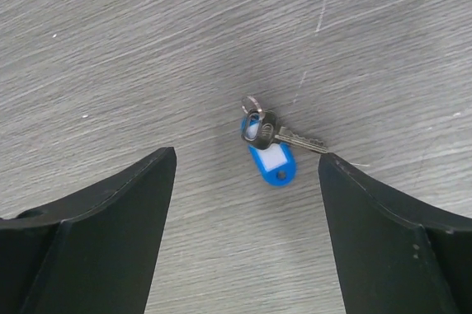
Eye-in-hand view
Operator: can u tell if the blue-tagged key is left or right of gripper
Robot: right
Operator: Estimate how much forward motion is left before the fingertips draw level with the blue-tagged key. (in meters)
Robot: about 0.026 meters
